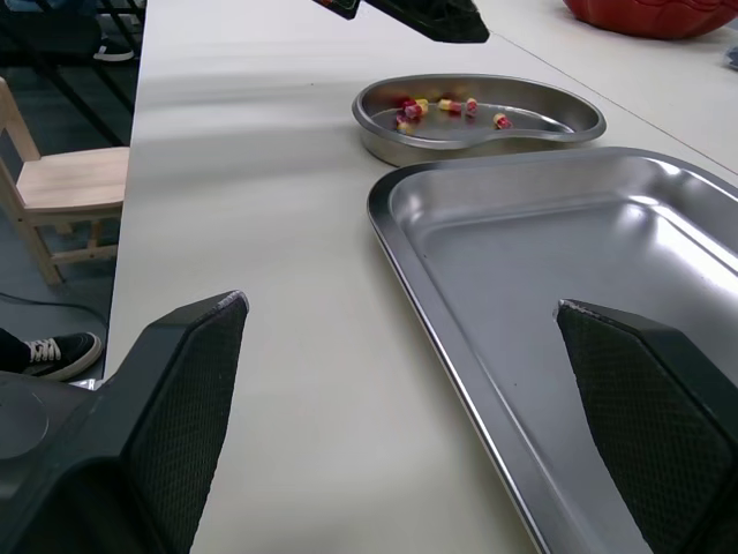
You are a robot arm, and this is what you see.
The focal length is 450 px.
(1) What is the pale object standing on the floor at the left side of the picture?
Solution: It is a light wooden chair.
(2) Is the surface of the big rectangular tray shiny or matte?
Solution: Shiny
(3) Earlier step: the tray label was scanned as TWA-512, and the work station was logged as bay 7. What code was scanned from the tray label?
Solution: The code was TWA-512.
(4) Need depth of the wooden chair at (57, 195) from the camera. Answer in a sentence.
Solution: The camera is 95.8 centimetres from the wooden chair at (57, 195).
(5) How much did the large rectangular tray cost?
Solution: Can't tell from the photo.
